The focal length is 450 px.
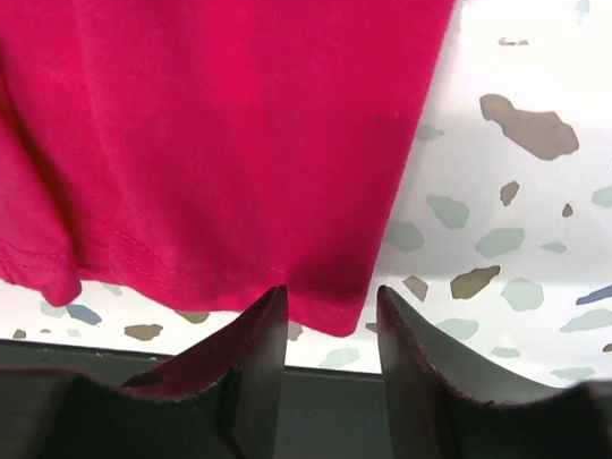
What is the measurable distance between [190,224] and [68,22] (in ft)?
0.21

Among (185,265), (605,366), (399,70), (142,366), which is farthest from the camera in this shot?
(142,366)

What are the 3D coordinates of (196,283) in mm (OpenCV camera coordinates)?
(-38, 19, 158)

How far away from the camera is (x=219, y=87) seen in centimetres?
12.0

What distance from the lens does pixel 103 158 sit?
0.458 feet

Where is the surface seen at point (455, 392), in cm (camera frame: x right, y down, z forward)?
(2.0, 2.2, 5.9)

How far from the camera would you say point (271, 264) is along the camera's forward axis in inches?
6.14

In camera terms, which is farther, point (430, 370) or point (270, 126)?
point (270, 126)

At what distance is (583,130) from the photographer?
115mm

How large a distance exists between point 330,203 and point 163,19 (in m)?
0.07

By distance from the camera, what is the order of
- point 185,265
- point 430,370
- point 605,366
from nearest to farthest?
point 430,370 → point 185,265 → point 605,366

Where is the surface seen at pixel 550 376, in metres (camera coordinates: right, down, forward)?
(0.106, 0.064, 0.184)

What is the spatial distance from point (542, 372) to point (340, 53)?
0.16m

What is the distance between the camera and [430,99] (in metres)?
0.12

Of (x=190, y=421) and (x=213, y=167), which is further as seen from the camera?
(x=213, y=167)

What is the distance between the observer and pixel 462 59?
0.355 ft

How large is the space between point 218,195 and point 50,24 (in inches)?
2.38

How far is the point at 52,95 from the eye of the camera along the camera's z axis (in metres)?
0.13

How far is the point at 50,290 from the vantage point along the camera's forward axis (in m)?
0.17

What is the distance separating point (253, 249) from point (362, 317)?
0.175 ft

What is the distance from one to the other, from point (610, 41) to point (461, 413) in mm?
99

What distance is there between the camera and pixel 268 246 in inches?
5.95

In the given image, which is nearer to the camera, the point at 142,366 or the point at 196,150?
the point at 196,150
